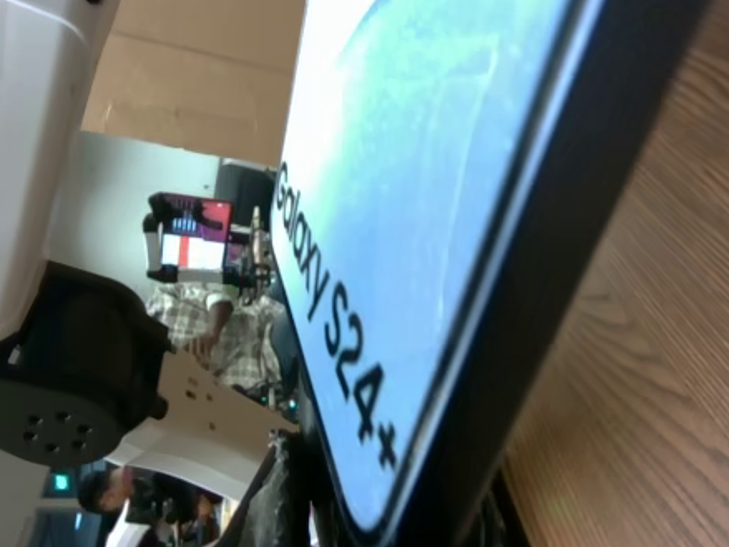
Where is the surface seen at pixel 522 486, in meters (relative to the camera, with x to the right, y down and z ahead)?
(0.135, 0.182, 0.469)

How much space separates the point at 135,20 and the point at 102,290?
55.5 cm

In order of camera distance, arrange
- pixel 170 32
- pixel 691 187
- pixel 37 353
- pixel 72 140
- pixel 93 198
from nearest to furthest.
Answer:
pixel 72 140, pixel 37 353, pixel 691 187, pixel 170 32, pixel 93 198

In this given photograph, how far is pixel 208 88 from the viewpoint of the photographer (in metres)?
0.749

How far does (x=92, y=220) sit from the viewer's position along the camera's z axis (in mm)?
3266

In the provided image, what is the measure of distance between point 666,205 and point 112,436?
365 millimetres

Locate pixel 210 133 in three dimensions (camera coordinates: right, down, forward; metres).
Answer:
(-0.225, -0.203, 0.772)

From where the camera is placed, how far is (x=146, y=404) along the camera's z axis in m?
0.281

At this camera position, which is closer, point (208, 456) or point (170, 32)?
point (208, 456)

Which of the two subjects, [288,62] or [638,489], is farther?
[288,62]

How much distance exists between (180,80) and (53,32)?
0.611 meters

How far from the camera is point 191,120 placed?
29.90 inches

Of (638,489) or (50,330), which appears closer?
(50,330)

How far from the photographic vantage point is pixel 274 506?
0.068m

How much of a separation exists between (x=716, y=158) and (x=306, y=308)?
13.64 inches

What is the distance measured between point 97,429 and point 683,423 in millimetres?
333

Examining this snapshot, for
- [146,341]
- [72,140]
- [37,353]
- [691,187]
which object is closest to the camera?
[72,140]

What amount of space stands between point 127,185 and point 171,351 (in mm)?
3308

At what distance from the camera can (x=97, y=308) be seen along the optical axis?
0.948 feet

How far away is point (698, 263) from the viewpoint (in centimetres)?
33.7

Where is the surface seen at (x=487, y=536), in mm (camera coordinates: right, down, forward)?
(105, 225, 468)

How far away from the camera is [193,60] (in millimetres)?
732

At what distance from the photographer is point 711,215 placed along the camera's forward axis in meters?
0.333
